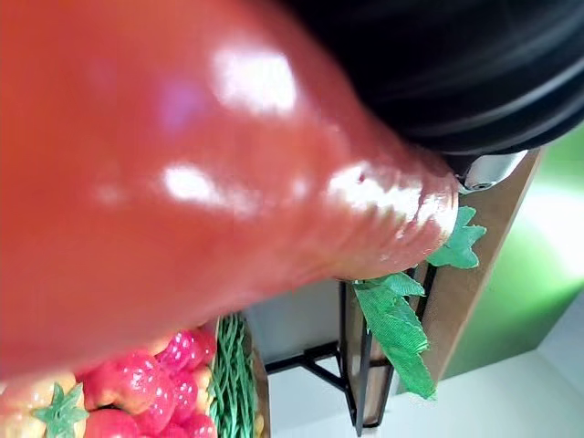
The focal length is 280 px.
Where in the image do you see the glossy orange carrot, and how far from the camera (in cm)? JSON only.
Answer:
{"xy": [183, 164], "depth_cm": 5.4}

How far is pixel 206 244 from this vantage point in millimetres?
63

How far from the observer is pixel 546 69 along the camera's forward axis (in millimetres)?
73

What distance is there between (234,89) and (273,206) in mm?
27

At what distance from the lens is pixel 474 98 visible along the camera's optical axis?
82mm

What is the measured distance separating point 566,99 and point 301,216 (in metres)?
0.089

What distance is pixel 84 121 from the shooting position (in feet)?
0.148

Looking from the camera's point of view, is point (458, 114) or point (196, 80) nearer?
point (196, 80)

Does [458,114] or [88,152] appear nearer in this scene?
[88,152]

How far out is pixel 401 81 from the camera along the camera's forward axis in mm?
84

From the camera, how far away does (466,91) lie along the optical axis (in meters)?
0.081

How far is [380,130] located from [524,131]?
0.047 meters

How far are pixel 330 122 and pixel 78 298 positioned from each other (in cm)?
7.0

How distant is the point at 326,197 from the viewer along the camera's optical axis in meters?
0.080

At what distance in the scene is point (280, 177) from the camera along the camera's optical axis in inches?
2.69

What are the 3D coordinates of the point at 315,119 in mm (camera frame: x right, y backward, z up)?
(4, -72, 28)

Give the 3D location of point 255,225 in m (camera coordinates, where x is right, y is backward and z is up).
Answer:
(-0.011, -0.069, 0.001)
